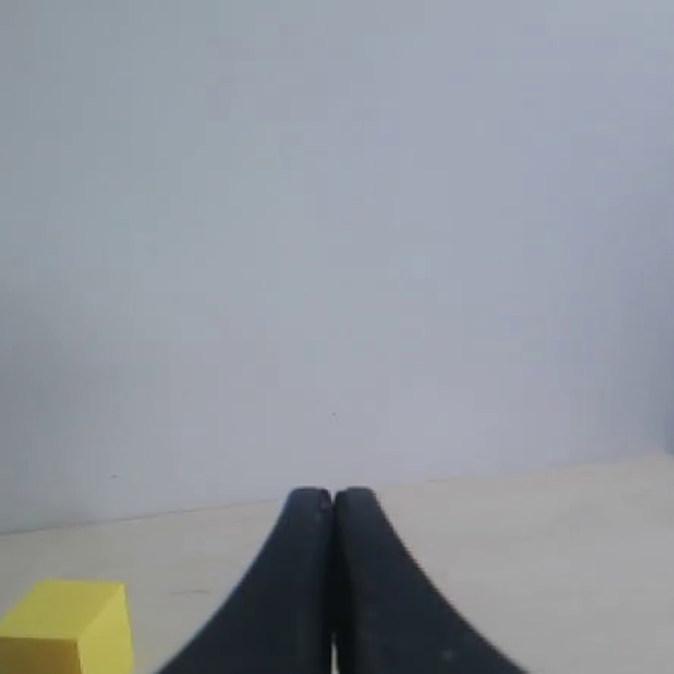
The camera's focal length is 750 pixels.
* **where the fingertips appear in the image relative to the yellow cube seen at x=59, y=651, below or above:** Above.
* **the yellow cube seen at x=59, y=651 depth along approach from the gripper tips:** 24 cm.
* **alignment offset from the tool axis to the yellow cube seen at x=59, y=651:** Left: 15 cm / down: 25 cm.
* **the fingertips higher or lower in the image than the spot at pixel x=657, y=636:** Higher.
